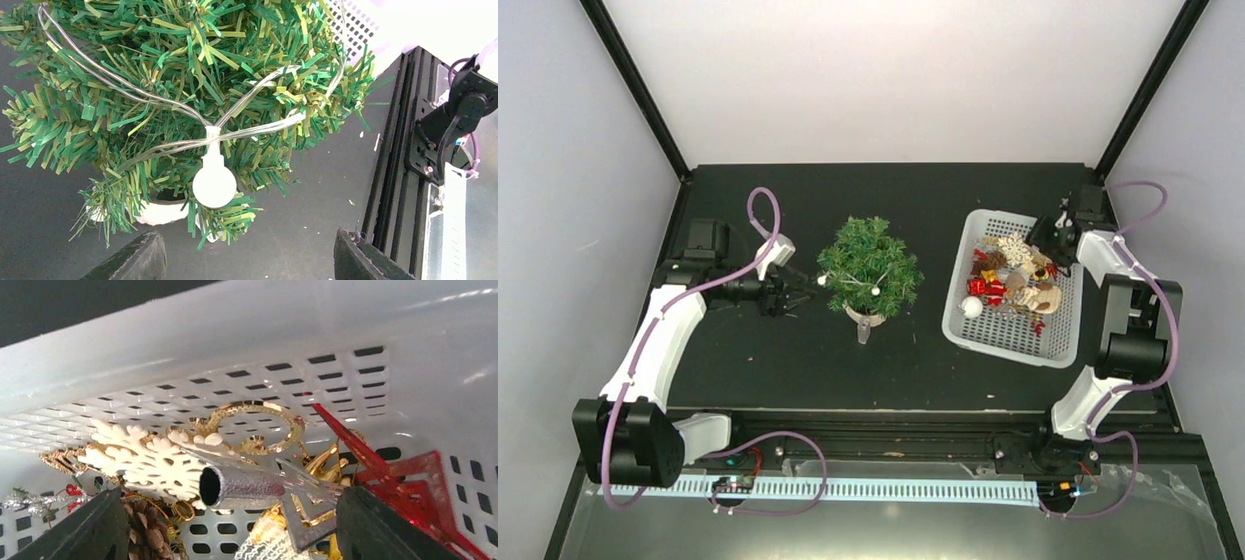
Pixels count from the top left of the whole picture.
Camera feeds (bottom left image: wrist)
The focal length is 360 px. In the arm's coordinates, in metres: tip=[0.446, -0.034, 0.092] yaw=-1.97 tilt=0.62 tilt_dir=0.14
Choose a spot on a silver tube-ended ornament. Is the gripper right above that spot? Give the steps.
Silver tube-ended ornament: at (244, 486)
Going straight down, the gripper lands at: (252, 492)
Error right in the picture ≈ -0.002 m
Error up in the picture ≈ 0.002 m
Picture right, in the arm's axes = (cos(yaw), sin(yaw)) = (cos(-1.97), sin(-1.97)) = (-0.389, -0.921)
Picture up, in the arm's axes = (-sin(yaw), cos(yaw)) = (0.921, -0.389)
Move = error right · picture right + error up · picture up = -0.002 · (-0.389, -0.921) + 0.002 · (0.921, -0.389) = (0.003, 0.001) m
Goal = tip + move = (0.446, -0.034) + (0.003, 0.001) = (0.449, -0.033) m
Distance to move = √(0.003² + 0.001²) = 0.003 m
Lined up (within 0.02 m)? 0.003 < 0.02, so yes
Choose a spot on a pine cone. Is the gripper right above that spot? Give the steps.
Pine cone: at (144, 549)
Going straight down, the gripper lands at: (252, 492)
Error right in the picture ≈ -0.061 m
Error up in the picture ≈ -0.038 m
Picture right, in the arm's axes = (cos(yaw), sin(yaw)) = (cos(-1.97), sin(-1.97)) = (-0.389, -0.921)
Picture up, in the arm's axes = (-sin(yaw), cos(yaw)) = (0.921, -0.389)
Move = error right · picture right + error up · picture up = -0.061 · (-0.389, -0.921) + (-0.038) · (0.921, -0.389) = (-0.011, 0.071) m
Goal = tip + move = (0.446, -0.034) + (-0.011, 0.071) = (0.435, 0.037) m
Distance to move = √((-0.011)² + 0.071²) = 0.072 m
Lined up (within 0.02 m)? 0.072 ≥ 0.02, so no
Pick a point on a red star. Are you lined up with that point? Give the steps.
Red star: at (405, 477)
Going straight down, the gripper lands at: (252, 492)
Error right in the picture ≈ 0.047 m
Error up in the picture ≈ -0.002 m
Picture right, in the arm's axes = (cos(yaw), sin(yaw)) = (cos(-1.97), sin(-1.97)) = (-0.389, -0.921)
Picture up, in the arm's axes = (-sin(yaw), cos(yaw)) = (0.921, -0.389)
Move = error right · picture right + error up · picture up = 0.047 · (-0.389, -0.921) + (-0.002) · (0.921, -0.389) = (-0.020, -0.043) m
Goal = tip + move = (0.446, -0.034) + (-0.020, -0.043) = (0.426, -0.077) m
Distance to move = √((-0.020)² + (-0.043)²) = 0.047 m
Lined up (within 0.02 m)? 0.047 ≥ 0.02, so no
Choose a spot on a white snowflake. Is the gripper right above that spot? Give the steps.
White snowflake: at (139, 459)
Going straight down, the gripper lands at: (252, 492)
Error right in the picture ≈ -0.053 m
Error up in the picture ≈ 0.006 m
Picture right, in the arm's axes = (cos(yaw), sin(yaw)) = (cos(-1.97), sin(-1.97)) = (-0.389, -0.921)
Picture up, in the arm's axes = (-sin(yaw), cos(yaw)) = (0.921, -0.389)
Move = error right · picture right + error up · picture up = -0.053 · (-0.389, -0.921) + 0.006 · (0.921, -0.389) = (0.026, 0.046) m
Goal = tip + move = (0.446, -0.034) + (0.026, 0.046) = (0.472, 0.012) m
Distance to move = √(0.026² + 0.046²) = 0.053 m
Lined up (within 0.02 m)? 0.053 ≥ 0.02, so no
